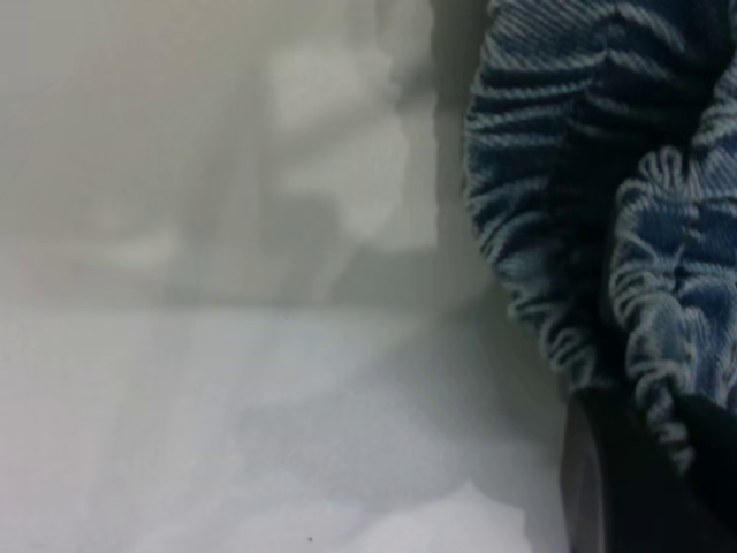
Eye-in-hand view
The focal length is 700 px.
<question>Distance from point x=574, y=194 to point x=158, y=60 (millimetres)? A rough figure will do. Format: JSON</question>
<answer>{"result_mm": 83}</answer>
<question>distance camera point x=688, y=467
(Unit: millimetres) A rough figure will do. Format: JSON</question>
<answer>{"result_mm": 101}</answer>
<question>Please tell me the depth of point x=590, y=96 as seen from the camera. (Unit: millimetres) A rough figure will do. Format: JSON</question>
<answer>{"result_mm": 126}</answer>
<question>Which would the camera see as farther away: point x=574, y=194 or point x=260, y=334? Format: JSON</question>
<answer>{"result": "point x=260, y=334"}</answer>
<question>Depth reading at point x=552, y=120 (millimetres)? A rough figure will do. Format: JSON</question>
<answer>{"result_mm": 129}</answer>
